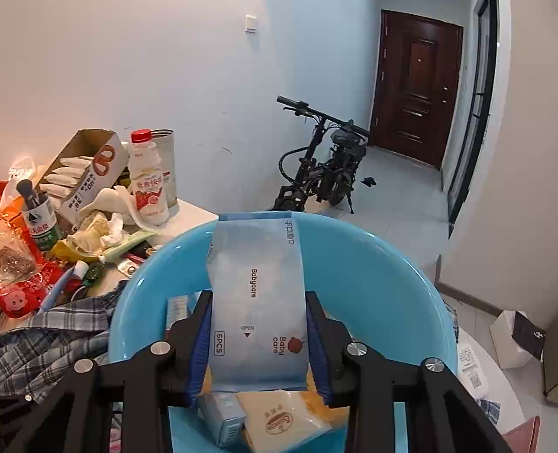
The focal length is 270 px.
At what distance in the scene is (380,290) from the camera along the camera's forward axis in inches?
10.90

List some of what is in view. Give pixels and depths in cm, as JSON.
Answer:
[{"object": "small box", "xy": [224, 413], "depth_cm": 15.5}, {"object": "milk bottle", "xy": [148, 179], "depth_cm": 43.3}]

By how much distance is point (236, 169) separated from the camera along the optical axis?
1405mm

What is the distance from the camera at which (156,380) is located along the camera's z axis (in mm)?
59

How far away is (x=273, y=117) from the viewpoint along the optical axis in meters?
1.504

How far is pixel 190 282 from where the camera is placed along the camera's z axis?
270 mm

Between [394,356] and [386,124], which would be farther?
[386,124]

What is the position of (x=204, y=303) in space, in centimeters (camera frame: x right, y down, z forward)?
(-2.9, 3.1, 10.0)

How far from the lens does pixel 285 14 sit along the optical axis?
118.4 centimetres

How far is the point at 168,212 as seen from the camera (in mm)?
512

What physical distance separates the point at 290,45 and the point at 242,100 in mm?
557

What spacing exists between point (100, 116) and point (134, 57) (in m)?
0.238

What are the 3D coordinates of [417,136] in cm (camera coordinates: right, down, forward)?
(195.9, -124.5, 321.4)

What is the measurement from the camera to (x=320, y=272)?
320 mm

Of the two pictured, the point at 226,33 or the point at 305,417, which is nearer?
the point at 305,417

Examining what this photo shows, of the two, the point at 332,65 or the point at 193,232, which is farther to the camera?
the point at 332,65

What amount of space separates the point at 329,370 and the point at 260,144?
1.526 m

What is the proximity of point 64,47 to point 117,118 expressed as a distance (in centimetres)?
33.4
